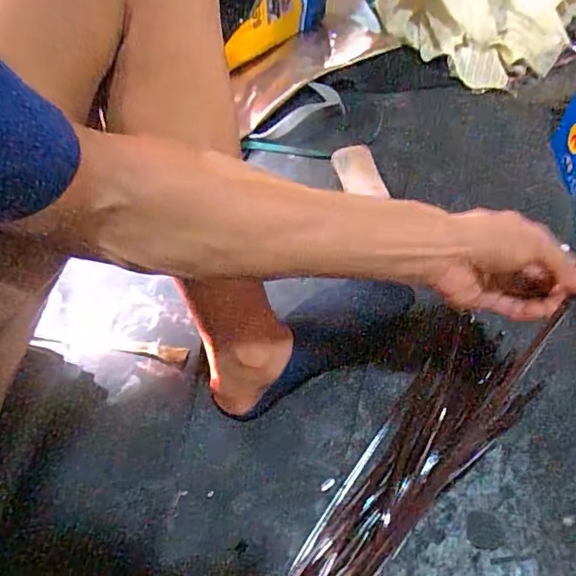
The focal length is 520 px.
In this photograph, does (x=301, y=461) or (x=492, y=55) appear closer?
(x=301, y=461)

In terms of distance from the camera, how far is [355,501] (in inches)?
21.02

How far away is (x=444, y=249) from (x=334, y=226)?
8.2 centimetres

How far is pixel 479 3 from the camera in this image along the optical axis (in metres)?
0.775

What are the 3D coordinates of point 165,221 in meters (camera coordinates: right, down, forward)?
(-0.072, -0.038, 0.324)

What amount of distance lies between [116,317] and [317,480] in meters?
0.300

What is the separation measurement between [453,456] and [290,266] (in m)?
0.315

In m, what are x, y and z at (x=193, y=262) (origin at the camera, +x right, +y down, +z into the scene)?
(-0.059, -0.015, 0.342)

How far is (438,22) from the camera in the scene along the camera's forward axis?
0.815 meters

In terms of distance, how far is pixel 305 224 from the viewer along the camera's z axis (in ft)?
1.156

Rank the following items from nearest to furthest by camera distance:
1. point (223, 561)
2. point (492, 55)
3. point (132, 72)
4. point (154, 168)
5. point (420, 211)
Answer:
point (154, 168)
point (420, 211)
point (132, 72)
point (223, 561)
point (492, 55)

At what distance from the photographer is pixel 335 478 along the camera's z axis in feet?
1.799

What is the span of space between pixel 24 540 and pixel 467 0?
883mm

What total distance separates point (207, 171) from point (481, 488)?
41.4cm

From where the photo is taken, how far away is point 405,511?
52.0cm

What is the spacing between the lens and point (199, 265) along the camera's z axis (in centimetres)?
34.4

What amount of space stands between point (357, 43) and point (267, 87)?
0.569 feet

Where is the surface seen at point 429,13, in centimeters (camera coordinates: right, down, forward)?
(21.6, -40.7, 81.2)

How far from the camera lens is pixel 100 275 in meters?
0.640

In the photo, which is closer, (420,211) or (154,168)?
(154,168)

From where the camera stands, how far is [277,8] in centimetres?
80.1

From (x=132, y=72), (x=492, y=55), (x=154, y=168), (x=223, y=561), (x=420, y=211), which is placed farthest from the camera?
(x=492, y=55)

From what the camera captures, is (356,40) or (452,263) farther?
(356,40)
